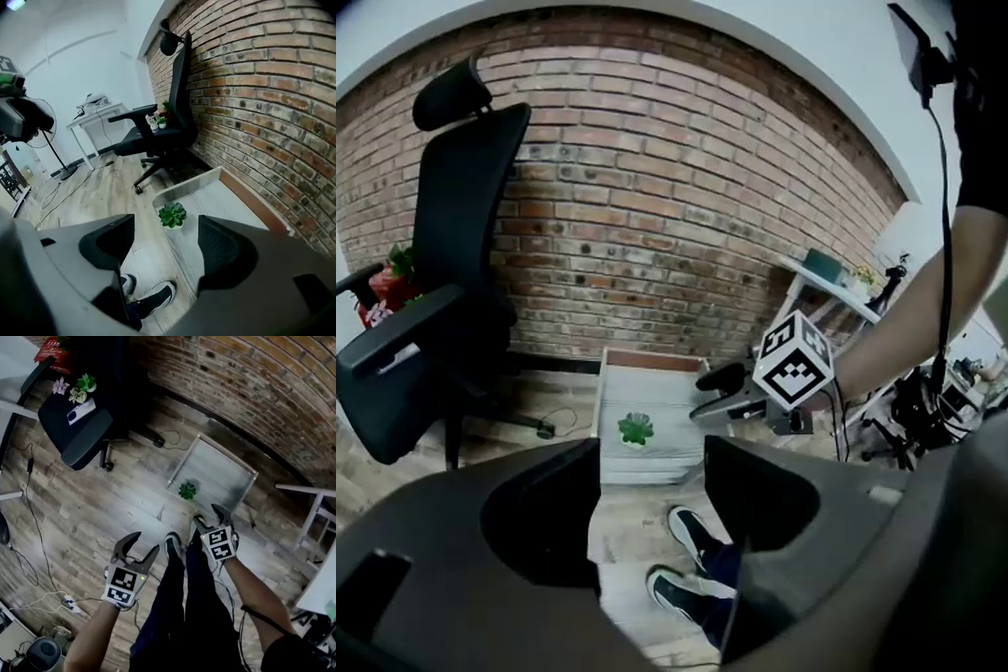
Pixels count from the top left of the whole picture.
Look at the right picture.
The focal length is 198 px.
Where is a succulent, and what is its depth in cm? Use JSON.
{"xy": [637, 429], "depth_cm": 38.8}
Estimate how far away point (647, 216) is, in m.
0.59
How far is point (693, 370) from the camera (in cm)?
66.0
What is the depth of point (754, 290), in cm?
82.4
